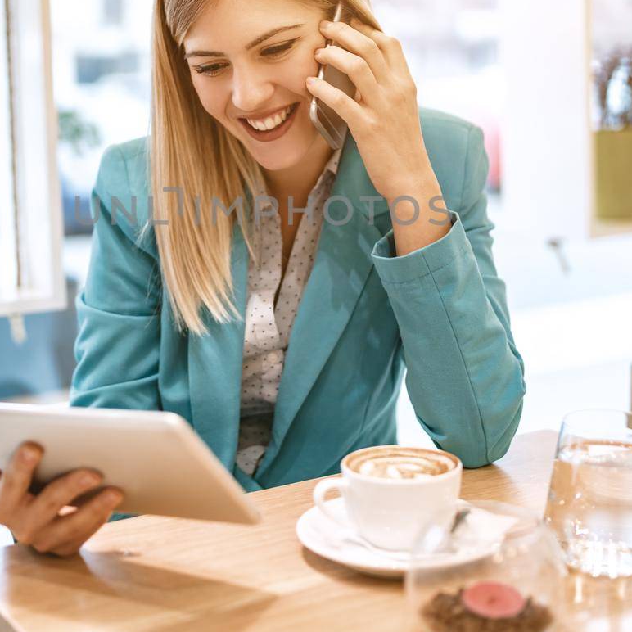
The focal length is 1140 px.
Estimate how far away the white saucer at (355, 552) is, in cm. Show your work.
Edge pixels: (309, 507), (399, 578)
True size ≈ 8.9 cm
Size in the image = √((399 - 309)² + (578 - 507)²) = 115 px
Depth = focal length × true size / size in the image = 1140 × 8.9 / 115 = 88.2 cm
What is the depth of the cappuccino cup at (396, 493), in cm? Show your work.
Edge pixels: (313, 497), (459, 497)
True size ≈ 11.6 cm
Size in the image = 459 - 313 = 146 px
Depth = focal length × true size / size in the image = 1140 × 11.6 / 146 = 90.6 cm
